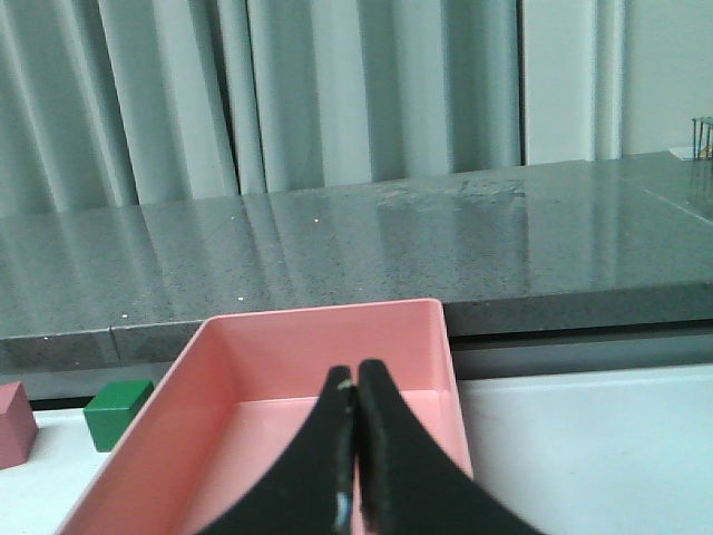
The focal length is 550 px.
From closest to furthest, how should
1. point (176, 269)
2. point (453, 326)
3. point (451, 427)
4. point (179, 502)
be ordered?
point (451, 427)
point (179, 502)
point (453, 326)
point (176, 269)

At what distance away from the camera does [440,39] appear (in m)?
1.079

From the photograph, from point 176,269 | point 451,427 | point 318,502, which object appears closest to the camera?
point 318,502

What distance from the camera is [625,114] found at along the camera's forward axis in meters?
1.095

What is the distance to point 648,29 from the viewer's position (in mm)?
1039

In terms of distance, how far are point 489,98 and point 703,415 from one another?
0.796 m

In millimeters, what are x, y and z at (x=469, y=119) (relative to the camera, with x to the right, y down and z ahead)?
(246, -284, 1160)

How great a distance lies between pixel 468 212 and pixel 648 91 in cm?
51.5

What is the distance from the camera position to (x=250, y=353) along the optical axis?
568mm

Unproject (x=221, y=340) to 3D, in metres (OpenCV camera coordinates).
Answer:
(-0.135, 0.088, 0.562)

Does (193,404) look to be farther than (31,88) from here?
No

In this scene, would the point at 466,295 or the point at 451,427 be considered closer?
the point at 451,427

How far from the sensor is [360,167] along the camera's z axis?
1.178 metres

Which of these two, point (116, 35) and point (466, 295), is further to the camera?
point (116, 35)

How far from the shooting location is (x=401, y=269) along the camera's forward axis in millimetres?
656

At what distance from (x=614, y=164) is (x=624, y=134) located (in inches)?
3.58

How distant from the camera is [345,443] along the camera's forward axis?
0.082 metres

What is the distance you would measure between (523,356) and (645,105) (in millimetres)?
760

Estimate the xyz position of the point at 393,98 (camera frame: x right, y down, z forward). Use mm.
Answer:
(87, -331, 1167)

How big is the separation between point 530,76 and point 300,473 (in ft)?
3.764

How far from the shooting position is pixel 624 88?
1076 millimetres

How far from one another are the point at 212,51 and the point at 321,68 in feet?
0.737

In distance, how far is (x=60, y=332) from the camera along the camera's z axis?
592 mm
